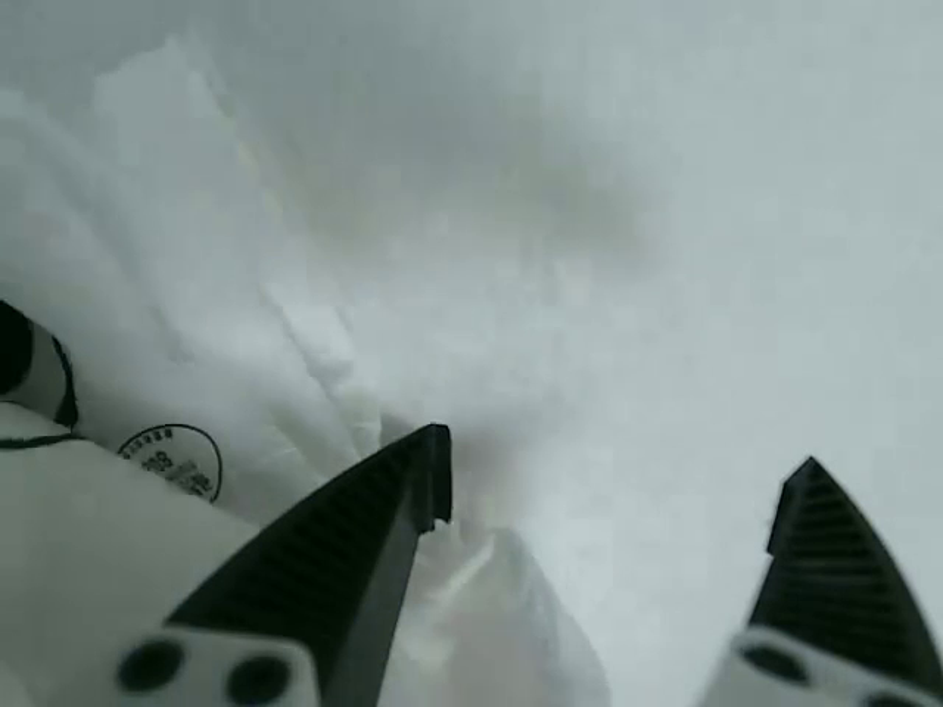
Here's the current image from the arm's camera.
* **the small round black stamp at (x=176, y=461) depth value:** 0.182 metres
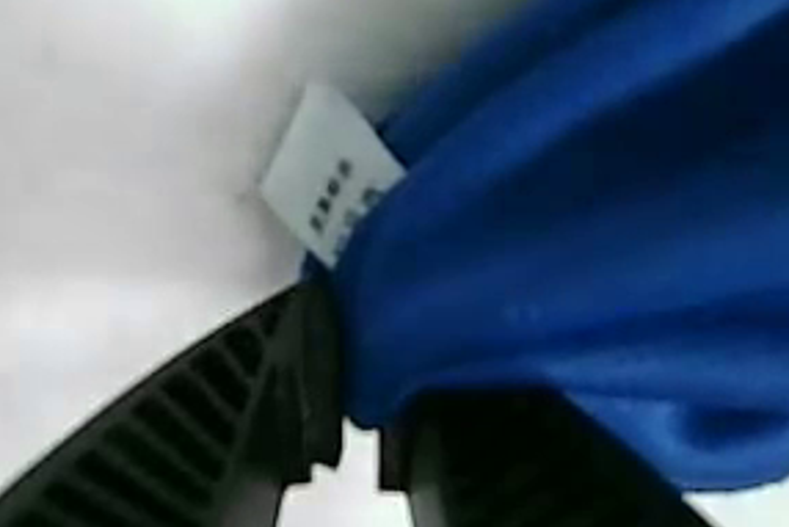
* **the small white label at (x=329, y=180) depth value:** 0.118 metres
